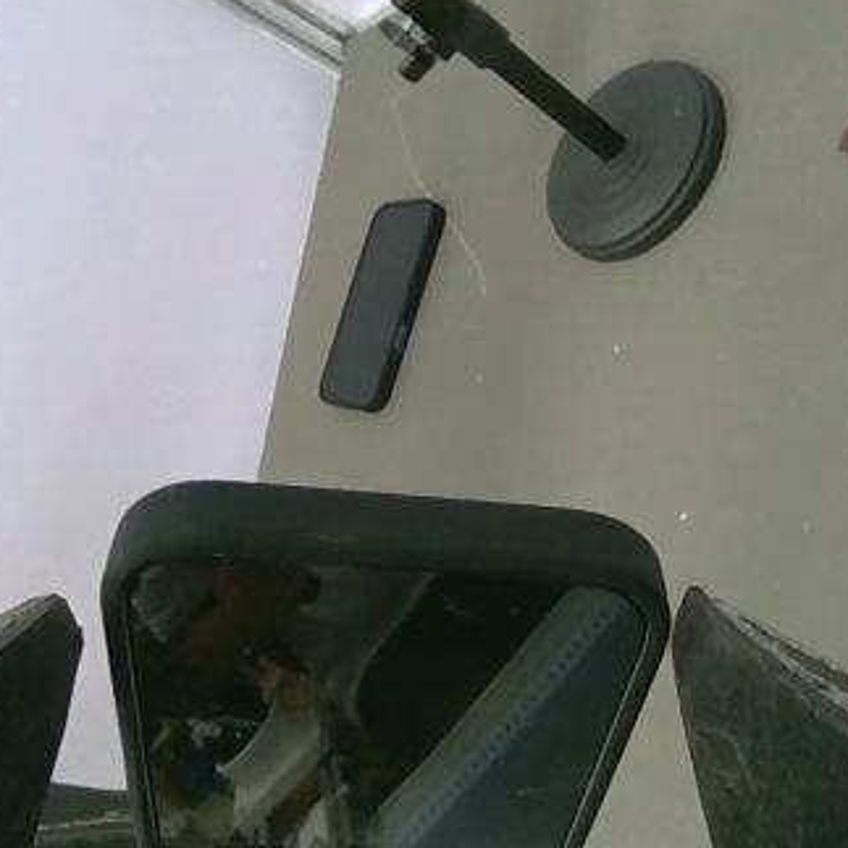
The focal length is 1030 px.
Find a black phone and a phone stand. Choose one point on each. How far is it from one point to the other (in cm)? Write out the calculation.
Black phone: pixel (363, 363), depth ≈ 71.2 cm
Phone stand: pixel (639, 156), depth ≈ 54.2 cm
Difference in the image plane ≈ 17.7 cm
Depth difference = 71.2 - 54.2 = 17.0 cm
Distance = √(difference in the image plane² + depth difference²) = √(17.7² + 17.0²) = 24.5 cm
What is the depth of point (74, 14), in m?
0.781
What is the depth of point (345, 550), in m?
0.126
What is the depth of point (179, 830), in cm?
17.0
